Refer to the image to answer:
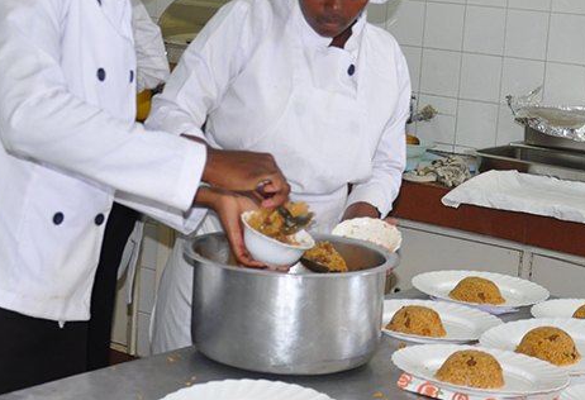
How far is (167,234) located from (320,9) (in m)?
1.96

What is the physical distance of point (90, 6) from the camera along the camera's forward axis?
207 cm

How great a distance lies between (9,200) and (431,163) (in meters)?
2.33

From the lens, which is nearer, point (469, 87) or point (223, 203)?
point (223, 203)

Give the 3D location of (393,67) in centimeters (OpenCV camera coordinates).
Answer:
(27, -35, 295)

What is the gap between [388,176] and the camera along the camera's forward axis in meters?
2.93

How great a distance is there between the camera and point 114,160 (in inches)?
72.9

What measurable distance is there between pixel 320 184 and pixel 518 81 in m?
1.75

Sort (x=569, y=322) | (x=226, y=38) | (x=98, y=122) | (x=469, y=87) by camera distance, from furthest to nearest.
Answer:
(x=469, y=87) → (x=226, y=38) → (x=569, y=322) → (x=98, y=122)

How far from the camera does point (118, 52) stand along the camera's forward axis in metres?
2.20

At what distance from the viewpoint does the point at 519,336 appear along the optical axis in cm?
222

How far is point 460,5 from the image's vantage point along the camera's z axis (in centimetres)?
447

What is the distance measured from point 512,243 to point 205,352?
1.93 meters

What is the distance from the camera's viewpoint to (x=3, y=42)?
186 cm

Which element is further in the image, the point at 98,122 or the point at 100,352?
the point at 100,352

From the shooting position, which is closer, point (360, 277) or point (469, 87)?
point (360, 277)

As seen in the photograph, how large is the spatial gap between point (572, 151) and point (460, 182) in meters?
0.41

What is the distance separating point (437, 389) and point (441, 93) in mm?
2798

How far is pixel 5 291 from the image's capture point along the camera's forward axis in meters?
2.08

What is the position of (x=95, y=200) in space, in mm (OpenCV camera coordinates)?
(-375, 1, 2164)

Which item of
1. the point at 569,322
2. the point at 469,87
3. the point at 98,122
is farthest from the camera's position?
the point at 469,87

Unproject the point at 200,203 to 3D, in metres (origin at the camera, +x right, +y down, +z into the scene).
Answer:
(-0.16, 0.01, 1.99)

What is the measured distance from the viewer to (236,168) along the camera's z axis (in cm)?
197
